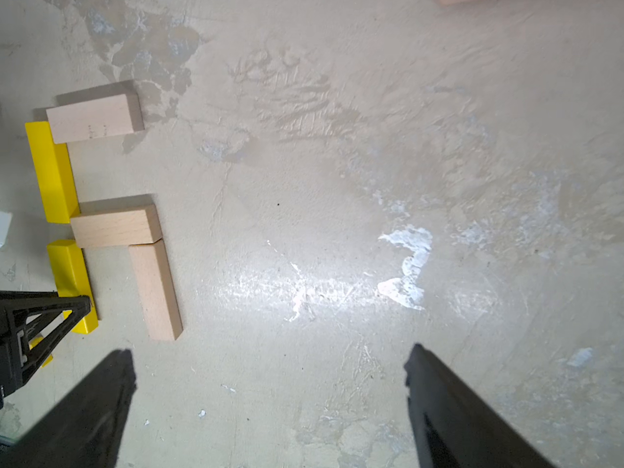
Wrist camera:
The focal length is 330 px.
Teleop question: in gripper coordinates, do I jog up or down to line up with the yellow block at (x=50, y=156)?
Down.
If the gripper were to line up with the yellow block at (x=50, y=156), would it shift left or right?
Left.
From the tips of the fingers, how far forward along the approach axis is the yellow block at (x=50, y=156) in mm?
216 mm.
